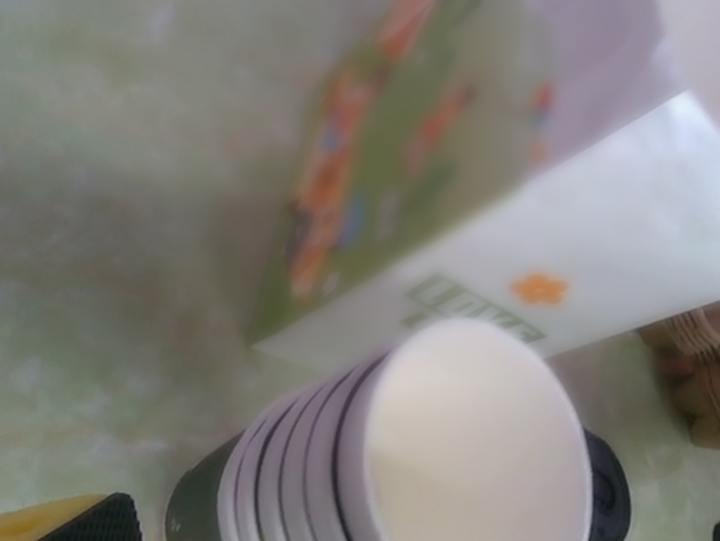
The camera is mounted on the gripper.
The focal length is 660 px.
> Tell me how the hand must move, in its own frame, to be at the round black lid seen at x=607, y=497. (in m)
0.098 metres to the right, then 0.245 metres down, then 0.227 metres forward
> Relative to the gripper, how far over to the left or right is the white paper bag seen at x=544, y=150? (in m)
0.031 metres to the right
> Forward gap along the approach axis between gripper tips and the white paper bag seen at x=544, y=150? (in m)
Approx. 0.151 metres
